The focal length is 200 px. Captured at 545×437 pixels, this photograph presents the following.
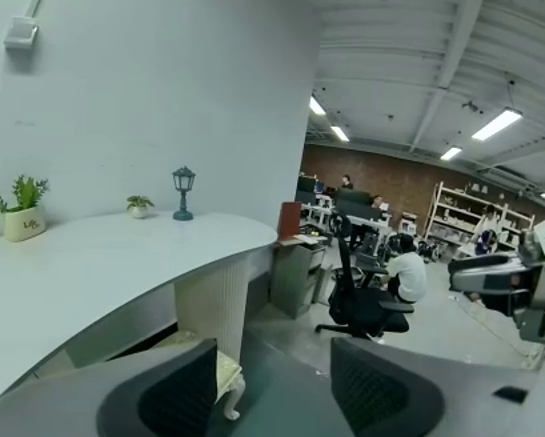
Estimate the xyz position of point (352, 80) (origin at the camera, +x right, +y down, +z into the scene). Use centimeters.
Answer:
(116.3, -208.4, 262.4)

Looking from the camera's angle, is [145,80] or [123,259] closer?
[123,259]

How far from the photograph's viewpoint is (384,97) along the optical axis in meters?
2.958

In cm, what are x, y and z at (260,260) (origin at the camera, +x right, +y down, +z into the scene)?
(-11.0, 38.1, 179.6)

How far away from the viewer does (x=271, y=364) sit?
0.954 m

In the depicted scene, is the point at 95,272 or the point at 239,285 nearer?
the point at 95,272

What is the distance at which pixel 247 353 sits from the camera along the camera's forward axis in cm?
100.7

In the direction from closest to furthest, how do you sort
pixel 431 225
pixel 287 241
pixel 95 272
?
1. pixel 95 272
2. pixel 287 241
3. pixel 431 225

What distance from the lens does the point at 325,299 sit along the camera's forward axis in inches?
85.46

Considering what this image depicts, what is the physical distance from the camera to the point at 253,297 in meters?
1.797

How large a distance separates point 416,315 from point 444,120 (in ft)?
11.456

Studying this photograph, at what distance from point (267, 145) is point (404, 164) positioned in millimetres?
5021

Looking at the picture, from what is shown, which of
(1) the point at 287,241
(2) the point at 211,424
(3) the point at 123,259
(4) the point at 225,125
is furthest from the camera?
(1) the point at 287,241

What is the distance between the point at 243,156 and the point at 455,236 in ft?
19.924

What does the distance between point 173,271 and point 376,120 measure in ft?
16.020

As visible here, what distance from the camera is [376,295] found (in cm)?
155.8

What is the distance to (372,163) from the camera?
514.4 centimetres

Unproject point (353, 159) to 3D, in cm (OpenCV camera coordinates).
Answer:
(223.2, -167.9, 530.7)

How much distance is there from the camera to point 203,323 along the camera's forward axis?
2.103ft

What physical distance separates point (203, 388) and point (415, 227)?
6.003m

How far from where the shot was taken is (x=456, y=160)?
4.238 m

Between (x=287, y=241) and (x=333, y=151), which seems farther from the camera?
(x=333, y=151)

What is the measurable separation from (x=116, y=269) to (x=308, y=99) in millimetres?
2078
